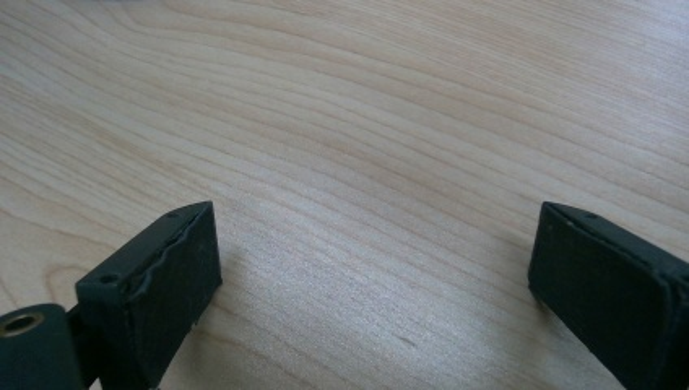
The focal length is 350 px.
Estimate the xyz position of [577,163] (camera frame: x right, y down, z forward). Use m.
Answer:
(0.076, -0.010, 0.115)

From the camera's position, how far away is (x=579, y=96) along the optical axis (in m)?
0.13

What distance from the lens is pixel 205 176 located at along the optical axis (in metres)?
0.11

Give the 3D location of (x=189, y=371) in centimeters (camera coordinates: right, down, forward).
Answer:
(-3.8, 4.3, 8.6)

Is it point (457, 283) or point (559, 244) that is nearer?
point (559, 244)

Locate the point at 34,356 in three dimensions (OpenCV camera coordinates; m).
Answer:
(-0.040, 0.021, 0.046)

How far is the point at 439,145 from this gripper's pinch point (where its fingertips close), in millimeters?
33

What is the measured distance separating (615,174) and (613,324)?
7.0 centimetres

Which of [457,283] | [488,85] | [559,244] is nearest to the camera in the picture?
[559,244]

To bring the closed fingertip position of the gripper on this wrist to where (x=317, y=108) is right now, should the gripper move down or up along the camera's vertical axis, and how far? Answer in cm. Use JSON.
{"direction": "up", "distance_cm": 3.7}

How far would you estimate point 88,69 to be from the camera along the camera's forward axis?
13.5 cm

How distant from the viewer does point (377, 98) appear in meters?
0.13

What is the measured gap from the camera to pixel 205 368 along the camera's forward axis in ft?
0.28

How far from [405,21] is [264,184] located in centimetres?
9.4

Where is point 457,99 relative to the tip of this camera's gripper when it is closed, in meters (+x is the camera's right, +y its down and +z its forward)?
(0.032, -0.041, 0.015)

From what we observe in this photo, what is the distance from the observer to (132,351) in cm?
5.5

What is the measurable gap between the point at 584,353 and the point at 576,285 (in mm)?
31

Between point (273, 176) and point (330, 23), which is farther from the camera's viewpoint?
point (330, 23)

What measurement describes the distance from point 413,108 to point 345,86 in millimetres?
26

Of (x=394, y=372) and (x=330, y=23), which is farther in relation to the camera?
(x=330, y=23)

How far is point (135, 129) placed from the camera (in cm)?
12.2

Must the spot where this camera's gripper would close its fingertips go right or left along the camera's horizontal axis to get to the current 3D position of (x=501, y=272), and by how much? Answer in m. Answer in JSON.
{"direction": "right", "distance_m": 0.035}

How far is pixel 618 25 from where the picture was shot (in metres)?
0.15

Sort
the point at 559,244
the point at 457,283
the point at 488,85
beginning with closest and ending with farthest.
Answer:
1. the point at 559,244
2. the point at 457,283
3. the point at 488,85

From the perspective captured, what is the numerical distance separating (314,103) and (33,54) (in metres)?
0.12

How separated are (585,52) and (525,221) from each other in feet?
0.27

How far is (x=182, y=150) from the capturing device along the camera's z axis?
11.7cm
